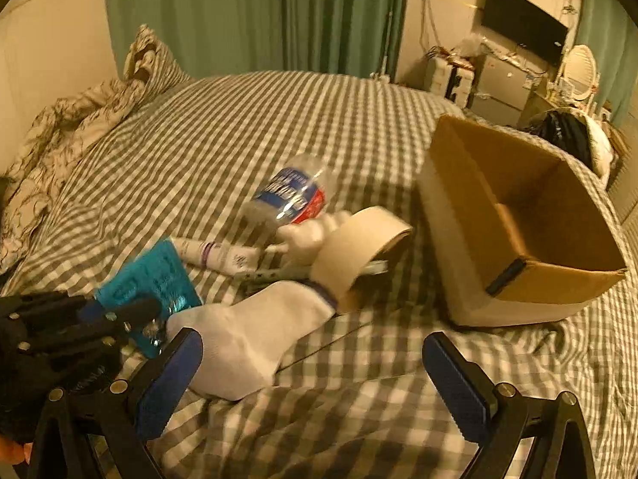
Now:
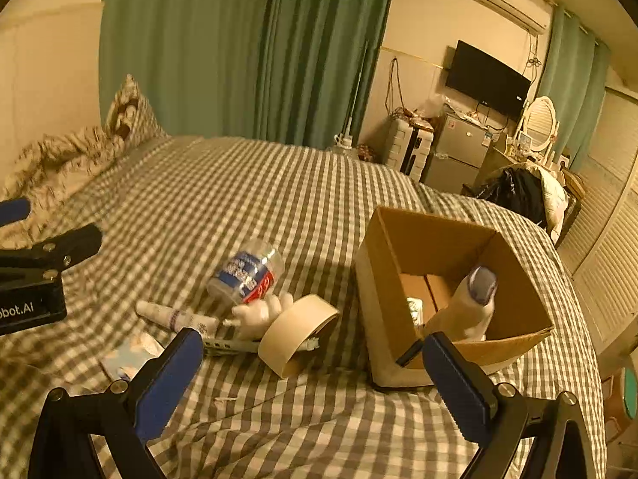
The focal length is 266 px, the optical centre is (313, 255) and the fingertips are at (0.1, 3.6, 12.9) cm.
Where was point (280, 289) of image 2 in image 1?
[332, 211]
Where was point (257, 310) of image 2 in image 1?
[308, 231]
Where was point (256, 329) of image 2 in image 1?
[307, 253]
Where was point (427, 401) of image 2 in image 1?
[510, 345]
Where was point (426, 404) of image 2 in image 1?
[511, 349]
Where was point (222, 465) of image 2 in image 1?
[266, 434]
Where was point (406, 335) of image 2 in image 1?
[499, 253]
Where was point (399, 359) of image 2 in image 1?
[489, 286]
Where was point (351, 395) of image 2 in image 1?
[428, 335]
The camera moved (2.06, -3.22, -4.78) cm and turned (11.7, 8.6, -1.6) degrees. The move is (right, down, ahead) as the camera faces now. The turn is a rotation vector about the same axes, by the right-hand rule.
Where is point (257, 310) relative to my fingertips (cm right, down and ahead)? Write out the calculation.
Same point in image 1: (308, 231)
Lens distortion: too large to triangulate
Depth ≈ 26.6 cm
Right of the camera ≈ -5.8 cm
Down from the camera ≈ 5.7 cm
From the fingertips = (right, down, depth) - fingertips = (-5.8, 5.7, 26.6) - (0.1, 3.6, 12.9) = (-5.9, 2.1, 13.7) cm
Between the fingers? no
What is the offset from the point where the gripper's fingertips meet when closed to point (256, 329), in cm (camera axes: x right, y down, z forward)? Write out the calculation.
Same point in image 1: (307, 253)
Lens distortion: too large to triangulate
Depth ≈ 26.2 cm
Right of the camera ≈ -5.9 cm
Down from the camera ≈ 7.7 cm
From the fingertips = (right, down, depth) - fingertips = (-5.9, 7.7, 26.2) - (0.1, 3.6, 12.9) = (-6.0, 4.1, 13.3) cm
Between the fingers? no
